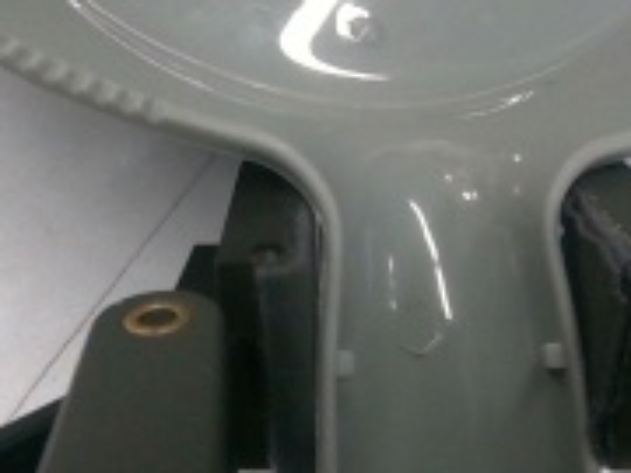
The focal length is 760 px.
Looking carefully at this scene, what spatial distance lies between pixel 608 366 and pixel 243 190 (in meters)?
0.048

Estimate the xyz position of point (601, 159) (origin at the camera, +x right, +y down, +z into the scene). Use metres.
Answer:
(0.036, -0.010, 0.095)

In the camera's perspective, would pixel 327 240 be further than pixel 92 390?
Yes

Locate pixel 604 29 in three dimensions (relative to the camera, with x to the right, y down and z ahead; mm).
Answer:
(44, -31, 114)

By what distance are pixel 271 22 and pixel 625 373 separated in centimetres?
6.9

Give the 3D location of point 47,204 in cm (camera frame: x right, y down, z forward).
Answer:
(-4.0, -0.5, 11.9)

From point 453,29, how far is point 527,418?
2.37 inches

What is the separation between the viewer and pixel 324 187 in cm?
9.2

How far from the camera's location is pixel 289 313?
0.081 m

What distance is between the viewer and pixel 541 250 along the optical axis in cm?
8.8

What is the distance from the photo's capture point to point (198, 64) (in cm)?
11.0

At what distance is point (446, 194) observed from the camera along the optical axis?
0.306 feet

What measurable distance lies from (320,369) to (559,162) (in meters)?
0.040

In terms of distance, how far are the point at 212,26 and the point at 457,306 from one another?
0.055 meters

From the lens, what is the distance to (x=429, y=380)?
0.271 ft

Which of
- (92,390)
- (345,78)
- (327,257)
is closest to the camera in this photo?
(92,390)

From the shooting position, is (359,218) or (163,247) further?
(163,247)

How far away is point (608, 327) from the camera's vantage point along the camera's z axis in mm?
80

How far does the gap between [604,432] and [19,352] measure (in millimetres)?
82

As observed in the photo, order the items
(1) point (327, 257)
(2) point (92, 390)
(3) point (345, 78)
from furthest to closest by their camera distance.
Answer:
(3) point (345, 78)
(1) point (327, 257)
(2) point (92, 390)

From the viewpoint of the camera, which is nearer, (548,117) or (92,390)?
(92,390)

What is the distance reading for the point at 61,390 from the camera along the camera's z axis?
112 millimetres

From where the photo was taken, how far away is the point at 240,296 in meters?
0.081
